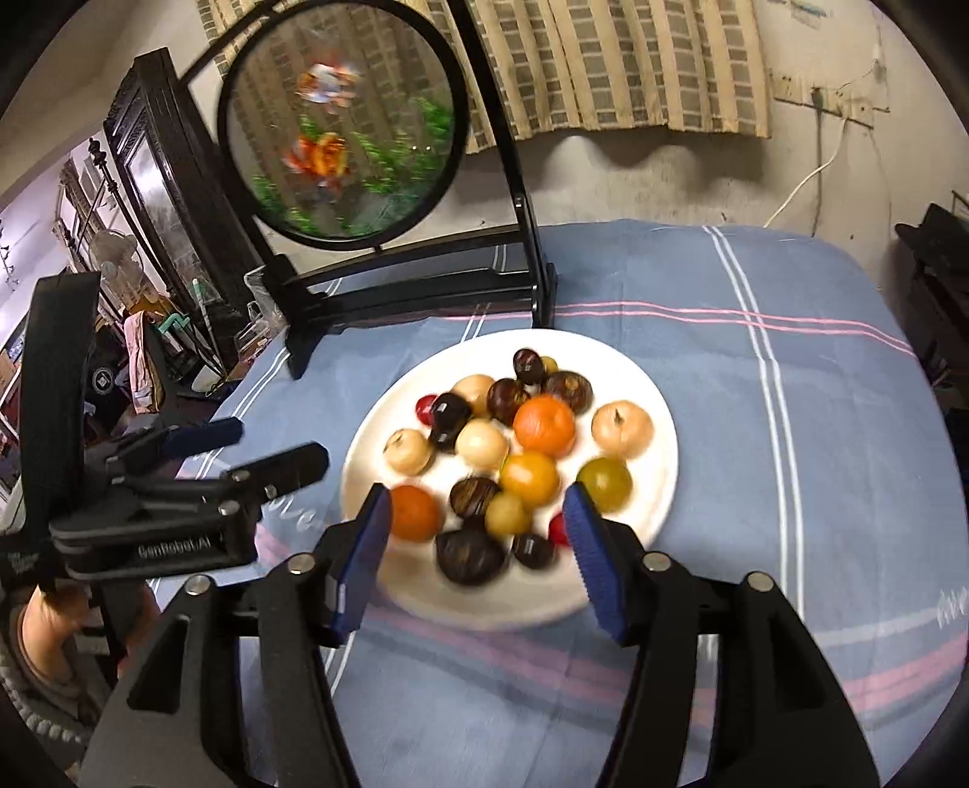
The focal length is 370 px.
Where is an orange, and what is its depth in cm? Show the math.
Position in the image: (543, 425)
Endpoints: (515, 415), (575, 434)
Size in pixels = sqrt((575 - 515)**2 + (434 - 415)**2) = 63 px
Physical size ~ 4.4 cm
Depth = focal length * physical size / size in pixels = 370 * 4.4 / 63 = 25.8 cm
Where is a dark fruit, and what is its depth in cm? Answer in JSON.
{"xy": [469, 556], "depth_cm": 22.0}
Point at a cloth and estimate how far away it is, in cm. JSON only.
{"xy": [768, 343], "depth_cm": 26.4}
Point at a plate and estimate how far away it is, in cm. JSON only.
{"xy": [522, 597], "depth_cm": 20.7}
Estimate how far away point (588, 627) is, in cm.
19.2
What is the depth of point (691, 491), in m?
0.224
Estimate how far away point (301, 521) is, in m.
0.307
